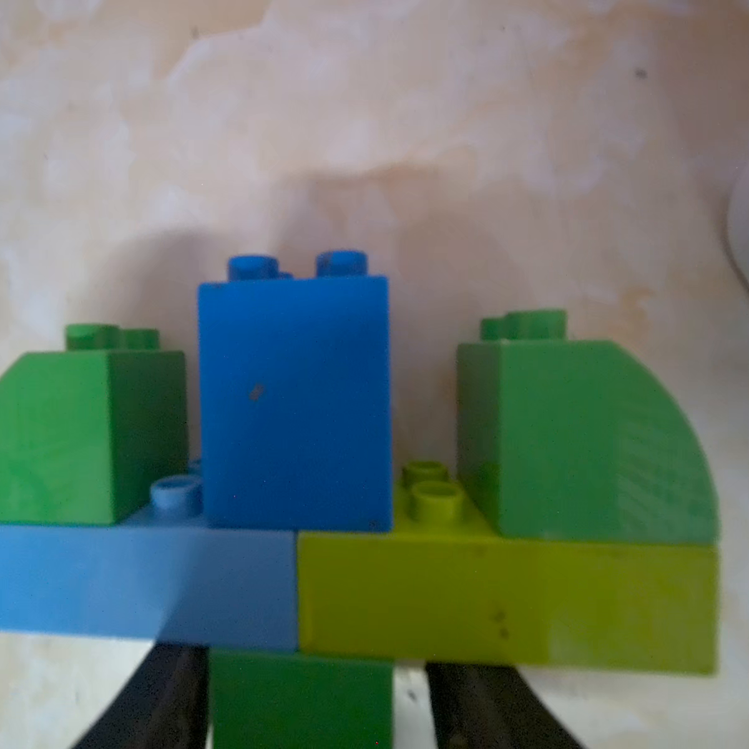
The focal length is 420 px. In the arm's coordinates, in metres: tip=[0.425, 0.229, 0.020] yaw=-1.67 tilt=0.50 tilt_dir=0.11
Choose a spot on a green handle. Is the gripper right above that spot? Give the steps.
Green handle: pixel (300, 706)
Where the gripper would land: (315, 607)
Gap right in the picture ≈ 0.000 m
Gap up in the picture ≈ -0.002 m
Picture right, in the arm's axes = (cos(yaw), sin(yaw)) = (cos(-1.67), sin(-1.67)) = (-0.099, -0.995)
Picture up, in the arm's axes = (-sin(yaw), cos(yaw)) = (0.995, -0.099)
Move = gap right × picture right + gap up × picture up = 0.000 × (-0.099, -0.995) + (-0.002) × (0.995, -0.099) = (-0.002, 0.000) m
Goal = tip + move = (0.425, 0.229) + (-0.002, 0.000) = (0.423, 0.229) m
Length of the move = √((-0.002)² + 0.000²) = 0.002 m
Lined up (within 0.02 m)? 0.002 < 0.02, so yes
